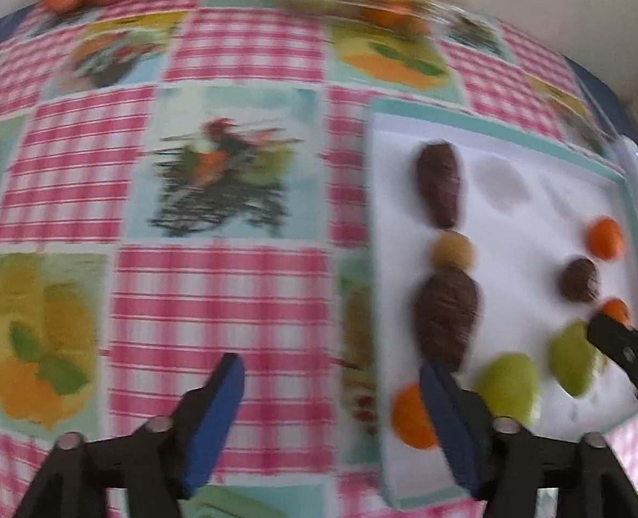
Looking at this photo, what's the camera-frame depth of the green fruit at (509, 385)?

14.7 centimetres

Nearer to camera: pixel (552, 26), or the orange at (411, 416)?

the orange at (411, 416)

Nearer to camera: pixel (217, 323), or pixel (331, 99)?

pixel (217, 323)

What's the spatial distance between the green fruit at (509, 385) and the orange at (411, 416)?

5.9 centimetres

